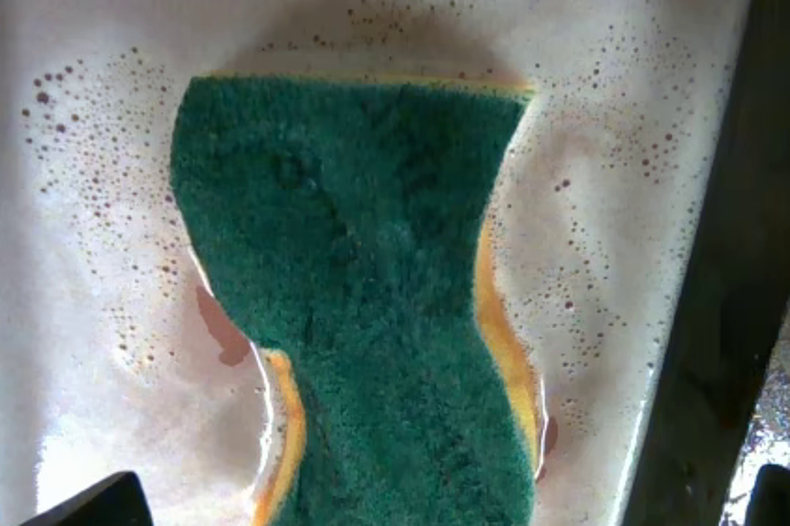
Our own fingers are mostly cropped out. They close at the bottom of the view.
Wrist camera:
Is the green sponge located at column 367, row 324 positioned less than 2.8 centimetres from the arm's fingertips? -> Nope
